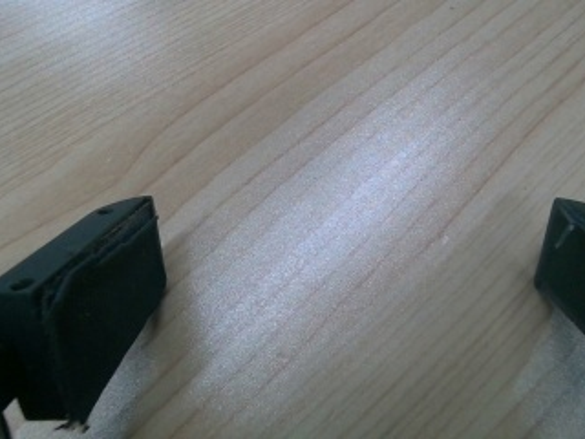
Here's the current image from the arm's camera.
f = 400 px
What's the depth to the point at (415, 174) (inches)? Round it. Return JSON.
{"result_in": 4}
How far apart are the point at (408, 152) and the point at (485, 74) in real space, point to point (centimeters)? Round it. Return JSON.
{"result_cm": 4}
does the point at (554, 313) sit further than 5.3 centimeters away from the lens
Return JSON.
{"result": true}
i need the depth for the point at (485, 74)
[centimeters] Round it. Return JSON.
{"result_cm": 12}
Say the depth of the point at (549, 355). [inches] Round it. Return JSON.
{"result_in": 4}
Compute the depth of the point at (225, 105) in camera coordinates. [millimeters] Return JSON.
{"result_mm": 122}
